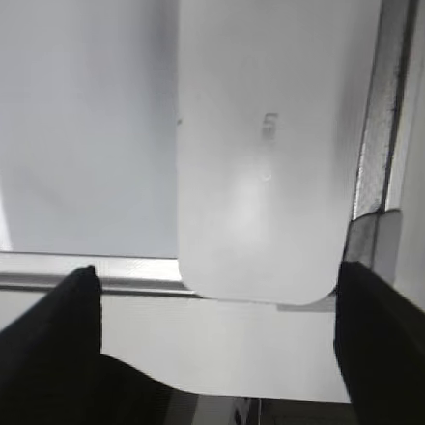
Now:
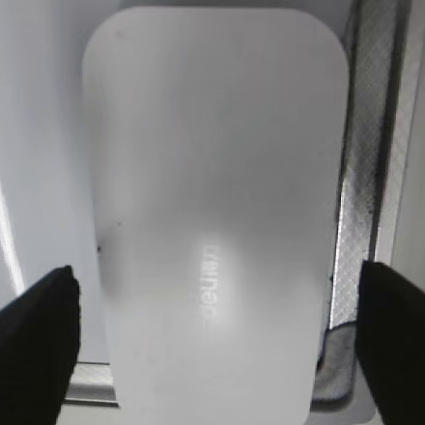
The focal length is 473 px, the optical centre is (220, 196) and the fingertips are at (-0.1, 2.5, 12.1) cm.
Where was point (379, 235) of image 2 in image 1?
[398, 132]
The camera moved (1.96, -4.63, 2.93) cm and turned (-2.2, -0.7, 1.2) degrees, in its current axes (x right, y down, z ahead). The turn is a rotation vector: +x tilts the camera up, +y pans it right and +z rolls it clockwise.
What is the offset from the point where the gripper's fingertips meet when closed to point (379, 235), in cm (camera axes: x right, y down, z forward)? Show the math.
Same point in image 1: (398, 132)
Lens distortion: small
Without the rotation = (398, 132) rotated by (2.2, 0.7, -1.2) degrees = (404, 109)
Disparity in y = 109 - 235 = -126 px
Pixels from centre = 109 - 196 = -87 px
Depth = (focal length · move down - pixels from centre · move ahead) / disparity = (473 · (-4.63) - (-87) · 2.93) / (-126) = (-2189.99 - (-254.91)) / (-126) = -1935.08 / (-126) = 15.4 cm
Right of the camera = (x - centre x) · depth / focal length = (379 - 220) · 15.4 / 473 = 5.2 cm
Down from the camera = (y - centre y) · depth / focal length = (235 - 196) · 15.4 / 473 = 1.3 cm
Offset = (right, down, depth) - fingertips = (5.2, 1.3, 15.4) - (-0.1, 2.5, 12.1) = (5.3, -1.2, 3.3) cm
Would closing now pinch that exact spot? no
